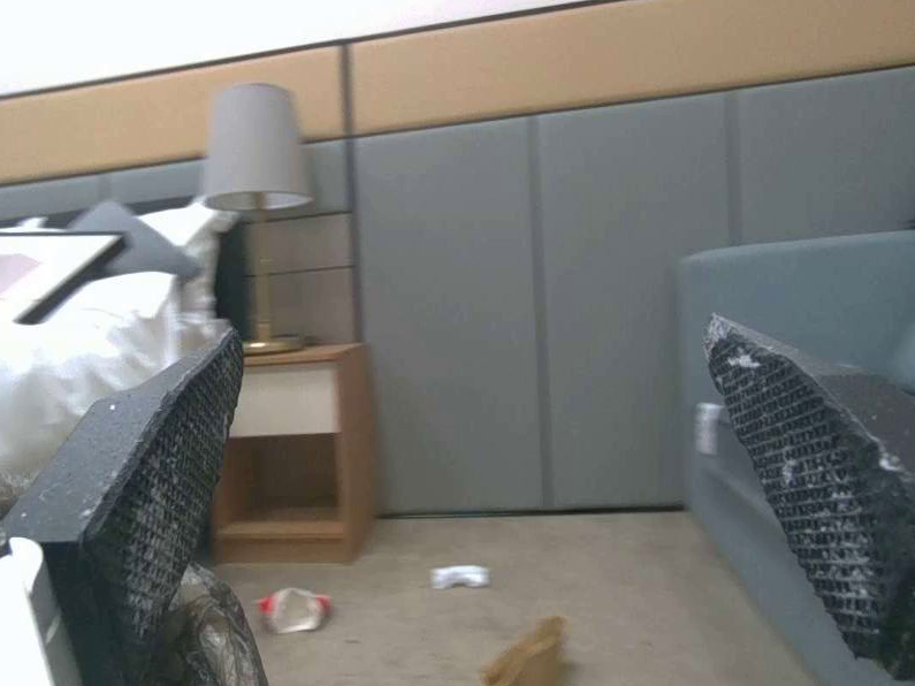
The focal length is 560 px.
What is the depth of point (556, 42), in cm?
157.6
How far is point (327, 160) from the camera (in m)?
1.677
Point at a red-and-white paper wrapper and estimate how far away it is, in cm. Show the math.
Location: (294, 610)
Edges: (261, 613), (329, 605)
Span in the image = √((329 - 261)² + (613 - 605)²) = 68 px
Actual span ≈ 14.5 cm
Depth = focal length × actual span / span in the image = 560 × 14.5 / 68 = 119.4 cm
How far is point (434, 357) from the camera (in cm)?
162.3
